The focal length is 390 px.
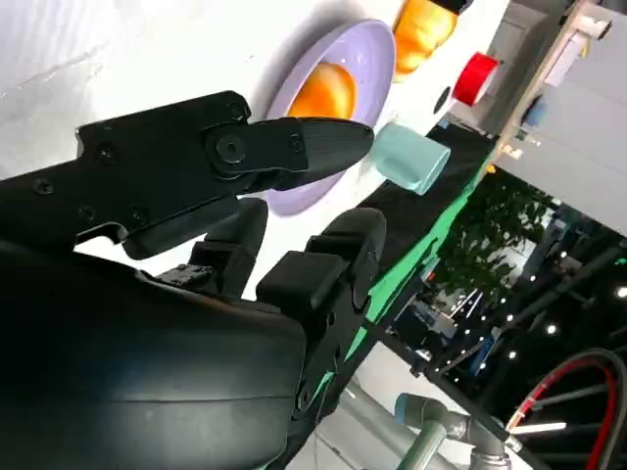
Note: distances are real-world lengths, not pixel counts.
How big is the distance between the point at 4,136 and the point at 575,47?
2.170m

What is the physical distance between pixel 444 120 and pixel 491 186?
11.261 feet

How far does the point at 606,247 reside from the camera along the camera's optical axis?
177.16 inches

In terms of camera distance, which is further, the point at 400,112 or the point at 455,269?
the point at 455,269

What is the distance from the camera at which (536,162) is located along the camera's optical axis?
92.64 inches

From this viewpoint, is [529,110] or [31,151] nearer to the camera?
[31,151]

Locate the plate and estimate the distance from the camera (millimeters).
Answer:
(367, 68), 383 millimeters

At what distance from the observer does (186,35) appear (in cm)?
20.6

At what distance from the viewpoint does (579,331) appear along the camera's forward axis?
178.81 inches

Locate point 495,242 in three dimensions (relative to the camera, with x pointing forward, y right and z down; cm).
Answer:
(422.1, 200.1, 4.6)

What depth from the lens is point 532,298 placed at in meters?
4.837

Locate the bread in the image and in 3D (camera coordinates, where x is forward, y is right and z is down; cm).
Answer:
[322,92], at (28.0, 0.7, -10.7)

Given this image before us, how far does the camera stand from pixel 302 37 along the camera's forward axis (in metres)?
0.286

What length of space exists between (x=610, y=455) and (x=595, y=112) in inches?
128.06

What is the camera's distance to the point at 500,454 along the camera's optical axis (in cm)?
152.7

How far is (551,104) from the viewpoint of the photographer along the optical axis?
208.2 centimetres

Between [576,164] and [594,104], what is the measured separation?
39.0cm

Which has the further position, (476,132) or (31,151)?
(476,132)

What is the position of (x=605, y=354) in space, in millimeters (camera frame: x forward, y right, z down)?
(4087, 3142, 1261)
